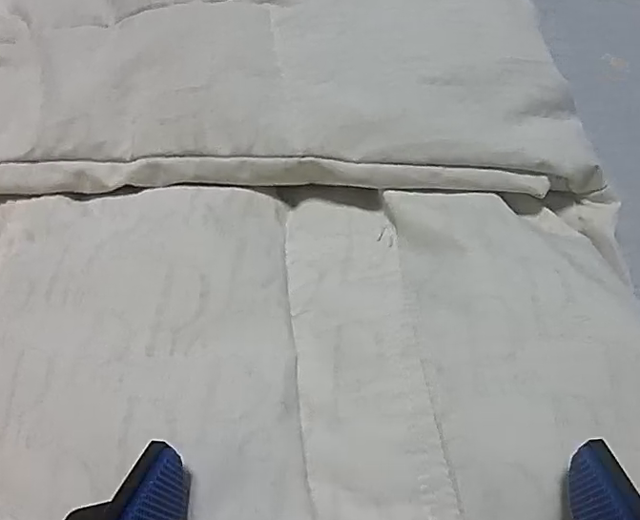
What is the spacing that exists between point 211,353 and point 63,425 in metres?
0.045

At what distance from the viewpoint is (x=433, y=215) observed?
0.612 feet

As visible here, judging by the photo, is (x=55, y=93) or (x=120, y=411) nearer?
(x=120, y=411)

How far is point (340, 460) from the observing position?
0.131 metres

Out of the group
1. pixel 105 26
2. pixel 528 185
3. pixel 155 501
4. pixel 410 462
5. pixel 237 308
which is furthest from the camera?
pixel 105 26

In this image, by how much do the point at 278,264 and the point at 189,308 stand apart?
0.100 ft

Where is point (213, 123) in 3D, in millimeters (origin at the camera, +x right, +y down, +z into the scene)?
(-38, -48, 203)

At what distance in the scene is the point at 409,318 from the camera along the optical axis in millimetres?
158

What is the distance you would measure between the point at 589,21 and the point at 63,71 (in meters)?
0.312

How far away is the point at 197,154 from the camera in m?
0.199

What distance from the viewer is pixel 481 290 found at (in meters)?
0.162

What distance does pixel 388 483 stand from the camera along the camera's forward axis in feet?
0.413

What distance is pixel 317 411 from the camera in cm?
14.0

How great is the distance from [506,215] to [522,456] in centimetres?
8.9

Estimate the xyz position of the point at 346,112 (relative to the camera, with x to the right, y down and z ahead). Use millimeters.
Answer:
(9, -53, 204)

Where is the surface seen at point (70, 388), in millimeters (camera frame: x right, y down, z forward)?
(-68, 33, 146)

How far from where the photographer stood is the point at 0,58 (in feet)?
0.789

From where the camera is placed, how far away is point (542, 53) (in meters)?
0.226

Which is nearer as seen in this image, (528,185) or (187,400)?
(187,400)

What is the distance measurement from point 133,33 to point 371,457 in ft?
0.673

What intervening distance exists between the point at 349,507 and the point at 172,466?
4.0 cm

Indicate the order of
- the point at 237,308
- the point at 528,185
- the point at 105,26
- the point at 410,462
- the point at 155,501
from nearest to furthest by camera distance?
1. the point at 155,501
2. the point at 410,462
3. the point at 237,308
4. the point at 528,185
5. the point at 105,26

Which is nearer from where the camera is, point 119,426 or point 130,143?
point 119,426
